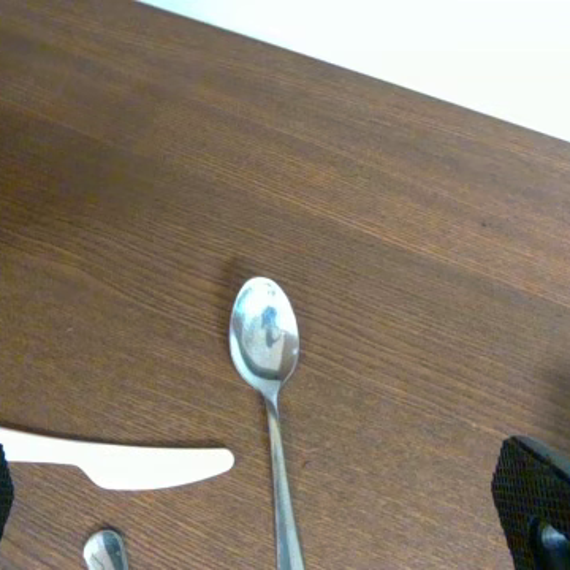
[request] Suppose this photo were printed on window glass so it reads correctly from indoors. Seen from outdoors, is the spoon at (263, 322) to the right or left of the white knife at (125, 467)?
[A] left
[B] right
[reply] A
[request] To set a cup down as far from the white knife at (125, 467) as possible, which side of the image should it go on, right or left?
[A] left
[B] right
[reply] B
